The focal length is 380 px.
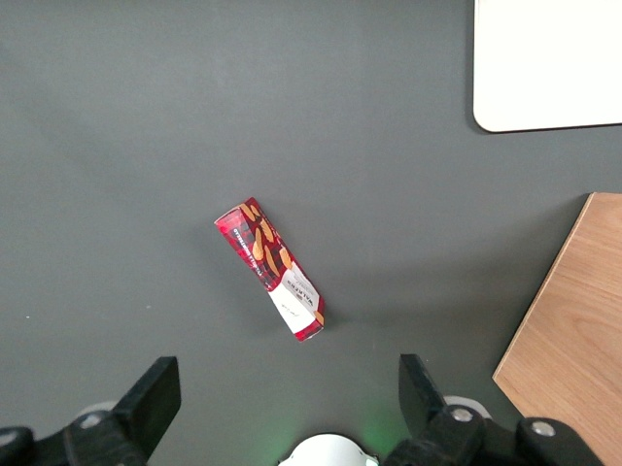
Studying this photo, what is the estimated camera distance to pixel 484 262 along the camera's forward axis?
61.6 centimetres

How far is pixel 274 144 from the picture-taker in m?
0.582

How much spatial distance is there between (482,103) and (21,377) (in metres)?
0.903

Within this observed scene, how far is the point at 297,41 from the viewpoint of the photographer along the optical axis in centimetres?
55.2

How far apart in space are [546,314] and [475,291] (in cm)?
10.5

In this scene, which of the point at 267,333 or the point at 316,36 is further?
the point at 267,333

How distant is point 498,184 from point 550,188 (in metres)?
0.083

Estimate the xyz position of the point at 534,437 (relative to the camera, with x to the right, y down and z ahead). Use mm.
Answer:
(54, 49, 91)

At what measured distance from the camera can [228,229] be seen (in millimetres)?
507

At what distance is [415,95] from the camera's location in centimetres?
56.5

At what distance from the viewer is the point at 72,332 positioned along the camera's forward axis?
2.135ft

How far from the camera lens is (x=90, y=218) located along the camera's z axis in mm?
610

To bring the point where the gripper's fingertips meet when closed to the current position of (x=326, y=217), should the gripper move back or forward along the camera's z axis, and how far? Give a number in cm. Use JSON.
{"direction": "forward", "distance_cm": 44.2}

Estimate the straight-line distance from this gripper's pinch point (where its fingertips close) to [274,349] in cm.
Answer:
51.3

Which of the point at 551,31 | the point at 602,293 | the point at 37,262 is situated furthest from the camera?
the point at 37,262

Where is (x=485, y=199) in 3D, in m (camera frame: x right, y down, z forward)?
(0.272, -0.061, 0.595)

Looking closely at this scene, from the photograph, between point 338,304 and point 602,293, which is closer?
point 602,293

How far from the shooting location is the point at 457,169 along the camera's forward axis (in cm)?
58.7

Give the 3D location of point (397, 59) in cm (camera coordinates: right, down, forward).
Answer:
(12.3, -26.4, 55.5)

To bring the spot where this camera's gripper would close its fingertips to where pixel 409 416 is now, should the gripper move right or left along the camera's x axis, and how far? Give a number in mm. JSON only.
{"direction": "right", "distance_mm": 45}

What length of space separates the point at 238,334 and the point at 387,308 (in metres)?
0.258

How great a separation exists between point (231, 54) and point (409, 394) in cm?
55.9

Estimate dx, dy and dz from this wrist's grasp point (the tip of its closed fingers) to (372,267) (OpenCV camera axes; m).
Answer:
(0.109, -0.004, 0.458)

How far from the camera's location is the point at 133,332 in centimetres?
65.0

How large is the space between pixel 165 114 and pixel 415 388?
57.5 cm

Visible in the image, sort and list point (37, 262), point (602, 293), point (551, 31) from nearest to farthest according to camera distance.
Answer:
point (602, 293)
point (551, 31)
point (37, 262)

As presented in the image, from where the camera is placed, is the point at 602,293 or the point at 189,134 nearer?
the point at 602,293
